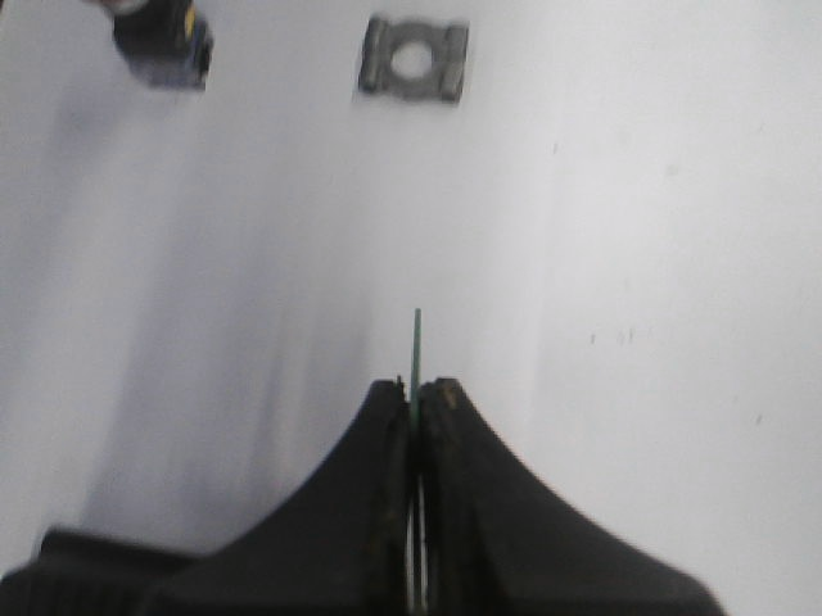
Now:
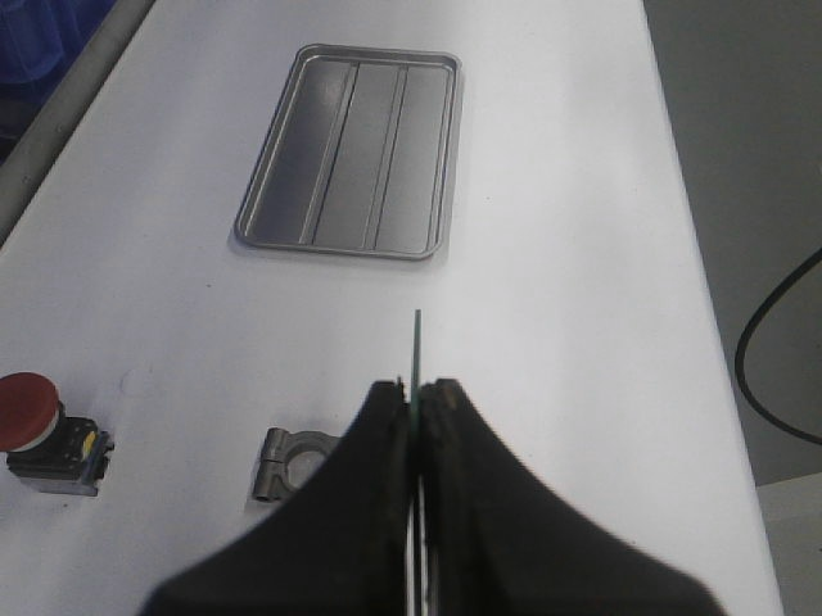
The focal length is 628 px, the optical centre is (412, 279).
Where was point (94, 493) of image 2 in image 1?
[202, 86]
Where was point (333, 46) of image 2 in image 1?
out of view
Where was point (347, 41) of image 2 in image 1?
out of view
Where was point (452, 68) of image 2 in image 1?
out of view
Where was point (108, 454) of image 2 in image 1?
[209, 50]
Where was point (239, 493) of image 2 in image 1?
[345, 85]
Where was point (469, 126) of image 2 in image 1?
out of view
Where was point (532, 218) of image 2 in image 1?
out of view
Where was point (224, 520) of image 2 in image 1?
[332, 109]
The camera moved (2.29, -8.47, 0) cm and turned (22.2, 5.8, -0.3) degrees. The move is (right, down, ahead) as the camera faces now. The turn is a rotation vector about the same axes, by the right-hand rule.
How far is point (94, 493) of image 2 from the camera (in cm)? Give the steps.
Match in image 1: (202, 86)
Lens distortion: small
Corrected for the turn = (202, 86) rotated by (-22.2, -5.8, 0.3) degrees = (139, 332)
Shift in y = 332 − 493 = -161 px
Pixels from centre = 332 − 279 = 53 px
Depth = (focal length × move down − pixels from centre × move ahead) / shift = (628 × (-8.47) − 53 × 0) / (-161) = (-5319.16 − 0) / (-161) = -5319.16 / (-161) = 33.0 cm
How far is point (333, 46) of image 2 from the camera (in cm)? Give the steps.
Match in image 1: out of view, so can't triangulate
Depth ≈ 57.0 cm
